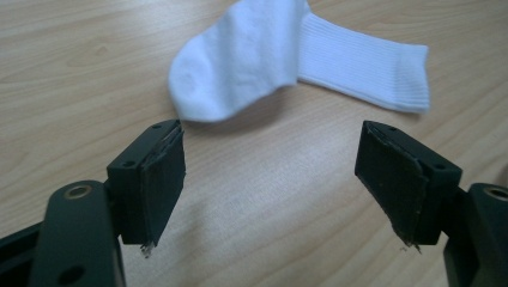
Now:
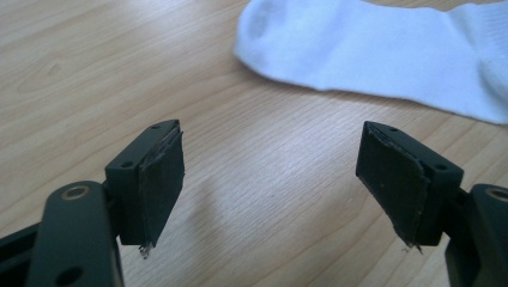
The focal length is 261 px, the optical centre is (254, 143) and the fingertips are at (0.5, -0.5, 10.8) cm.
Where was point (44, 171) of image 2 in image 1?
[88, 133]
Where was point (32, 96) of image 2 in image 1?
[80, 70]
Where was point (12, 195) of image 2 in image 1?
[58, 150]
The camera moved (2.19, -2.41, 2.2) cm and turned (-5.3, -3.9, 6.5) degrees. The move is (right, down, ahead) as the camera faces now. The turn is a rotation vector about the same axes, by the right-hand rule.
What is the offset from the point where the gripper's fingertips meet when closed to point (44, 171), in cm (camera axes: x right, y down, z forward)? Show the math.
Match in image 1: (88, 133)
Lens distortion: small
Without the rotation = (88, 133) rotated by (5.3, 3.9, -6.5) degrees = (110, 127)
Shift in x = 110 - 44 = 66 px
Pixels from centre = 110 - 254 = -144 px
Depth = (focal length · move right - pixels from centre · move ahead) / shift = (261 · 2.19 - (-144) · 2.2) / 66 = (571.59 - (-316.8)) / 66 = 888.39 / 66 = 13.5 cm
Right of the camera = (x - centre x) · depth / focal length = (44 - 254) · 13.5 / 261 = -10.9 cm
Down from the camera = (y - centre y) · depth / focal length = (171 - 143) · 13.5 / 261 = 1.4 cm
Offset = (right, down, depth) - fingertips = (-10.9, 1.4, 13.5) - (0.5, -0.5, 10.8) = (-11.4, 1.9, 2.7) cm
Between the fingers? no
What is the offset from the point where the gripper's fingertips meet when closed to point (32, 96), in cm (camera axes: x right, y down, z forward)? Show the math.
Match in image 1: (80, 70)
Lens distortion: small
Without the rotation = (80, 70) rotated by (5.3, 3.9, -6.5) degrees = (92, 66)
Shift in x = 92 - 32 = 60 px
Pixels from centre = 92 - 254 = -162 px
Depth = (focal length · move right - pixels from centre · move ahead) / shift = (261 · 2.19 - (-162) · 2.2) / 60 = (571.59 - (-356.4)) / 60 = 927.99 / 60 = 15.5 cm
Right of the camera ≈ -13.3 cm
Down from the camera ≈ -2.9 cm
Offset = (right, down, depth) - fingertips = (-13.3, -2.9, 15.5) - (0.5, -0.5, 10.8) = (-13.8, -2.4, 4.7) cm
Between the fingers? no
